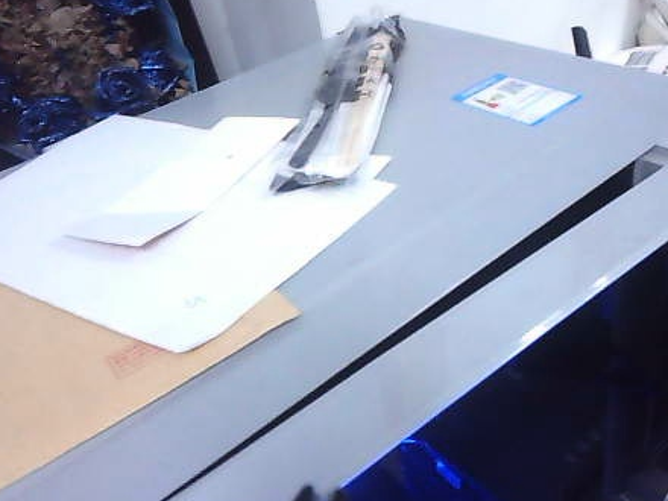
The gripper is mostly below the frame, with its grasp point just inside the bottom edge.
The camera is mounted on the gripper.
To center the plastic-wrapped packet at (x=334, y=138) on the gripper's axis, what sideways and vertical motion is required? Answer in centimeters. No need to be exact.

left by 2 centimeters, then down by 6 centimeters

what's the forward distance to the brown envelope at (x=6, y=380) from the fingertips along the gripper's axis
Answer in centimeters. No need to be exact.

13 centimeters

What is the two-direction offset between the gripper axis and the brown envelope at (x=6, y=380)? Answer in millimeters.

left by 135 millimeters, then down by 98 millimeters

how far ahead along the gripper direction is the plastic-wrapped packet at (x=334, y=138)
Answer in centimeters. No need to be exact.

28 centimeters

